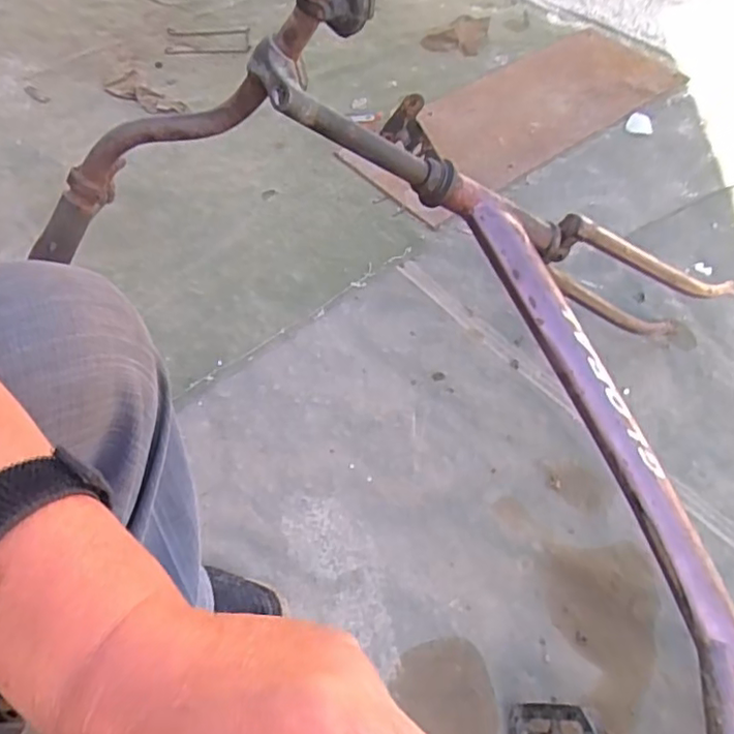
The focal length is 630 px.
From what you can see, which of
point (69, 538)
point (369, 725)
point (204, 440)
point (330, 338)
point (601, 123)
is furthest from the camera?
point (601, 123)

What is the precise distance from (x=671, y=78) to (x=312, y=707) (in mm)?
1265

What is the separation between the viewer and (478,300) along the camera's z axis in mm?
910

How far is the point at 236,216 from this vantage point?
1.01 meters

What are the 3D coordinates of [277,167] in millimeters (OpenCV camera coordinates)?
(-155, -345, 1079)

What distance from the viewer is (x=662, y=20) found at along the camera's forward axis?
1253 mm

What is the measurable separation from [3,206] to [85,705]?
1.07 metres

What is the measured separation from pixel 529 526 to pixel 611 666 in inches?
6.04

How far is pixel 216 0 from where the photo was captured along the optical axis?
138.6 centimetres

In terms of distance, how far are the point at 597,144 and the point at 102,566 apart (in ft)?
3.52

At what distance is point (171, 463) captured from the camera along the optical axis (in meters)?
0.46

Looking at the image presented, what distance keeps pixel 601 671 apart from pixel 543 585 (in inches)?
3.67

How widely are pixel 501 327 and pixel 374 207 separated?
30.0cm

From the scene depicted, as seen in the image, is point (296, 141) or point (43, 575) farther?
point (296, 141)

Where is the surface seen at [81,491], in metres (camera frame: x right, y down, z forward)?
(-0.107, 0.047, 0.235)

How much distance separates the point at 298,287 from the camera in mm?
922

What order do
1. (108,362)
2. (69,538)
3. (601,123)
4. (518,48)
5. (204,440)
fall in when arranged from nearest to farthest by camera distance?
(69,538), (108,362), (204,440), (601,123), (518,48)

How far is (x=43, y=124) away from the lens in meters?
1.17

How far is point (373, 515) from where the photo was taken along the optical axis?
2.437ft

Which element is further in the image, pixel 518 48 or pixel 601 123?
pixel 518 48

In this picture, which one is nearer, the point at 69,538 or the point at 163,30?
the point at 69,538

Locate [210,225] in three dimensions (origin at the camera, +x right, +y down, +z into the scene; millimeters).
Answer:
(-251, -227, 997)

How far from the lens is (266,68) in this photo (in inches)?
18.61
